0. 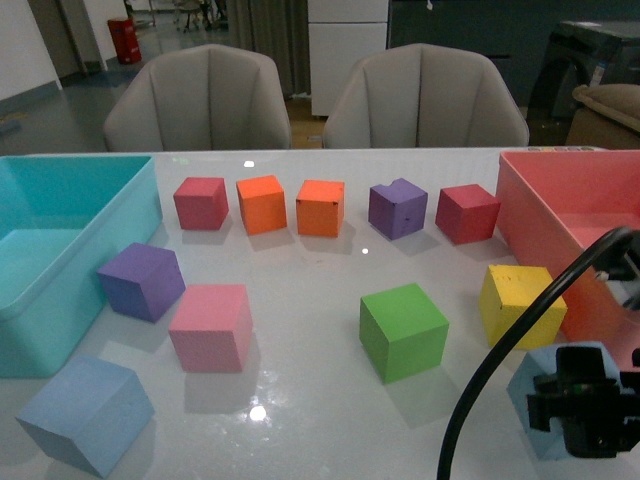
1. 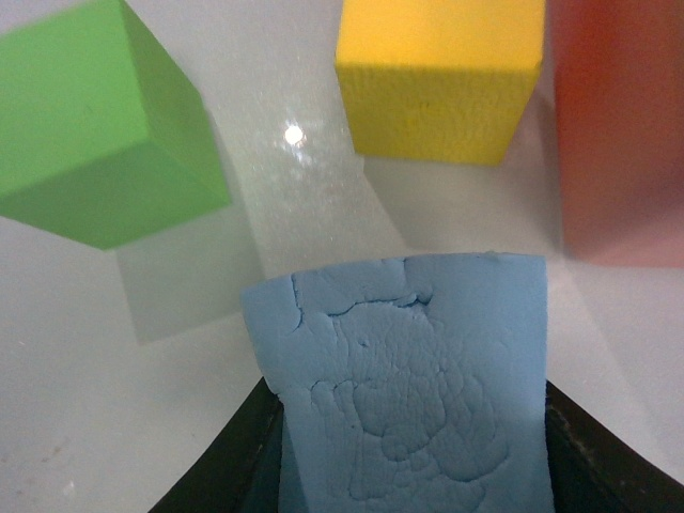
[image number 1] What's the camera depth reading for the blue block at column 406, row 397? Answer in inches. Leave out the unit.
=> 3.0
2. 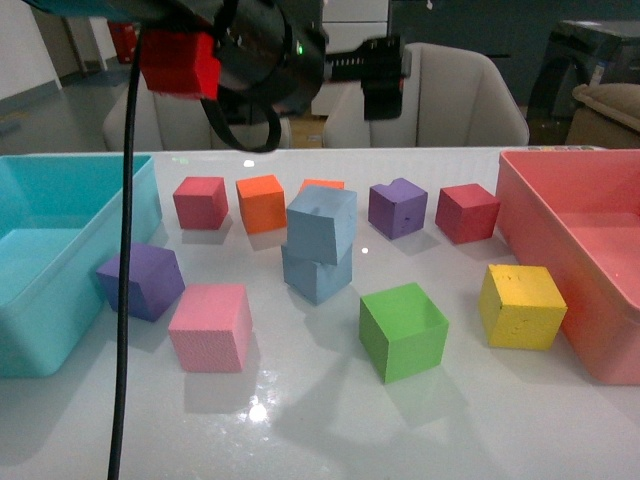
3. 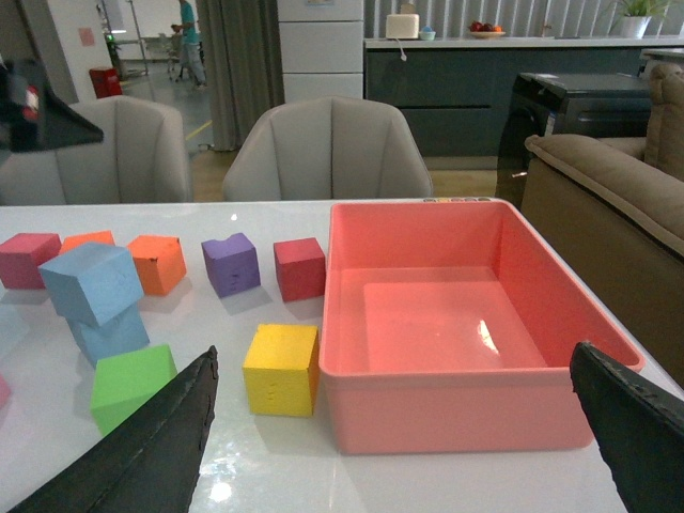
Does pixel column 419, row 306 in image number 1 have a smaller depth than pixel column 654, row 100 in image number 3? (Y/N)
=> Y.
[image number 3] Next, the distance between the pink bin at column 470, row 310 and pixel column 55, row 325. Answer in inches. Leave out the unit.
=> 20.9
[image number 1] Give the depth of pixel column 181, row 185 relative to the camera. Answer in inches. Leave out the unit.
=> 6.2
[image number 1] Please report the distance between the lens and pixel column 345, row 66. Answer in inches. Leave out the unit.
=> 5.0
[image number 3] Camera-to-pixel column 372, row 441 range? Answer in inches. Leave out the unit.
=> 14.0
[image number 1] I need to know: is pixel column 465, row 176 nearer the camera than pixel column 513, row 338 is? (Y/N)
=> N.
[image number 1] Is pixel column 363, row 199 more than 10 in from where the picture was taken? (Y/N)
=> N.
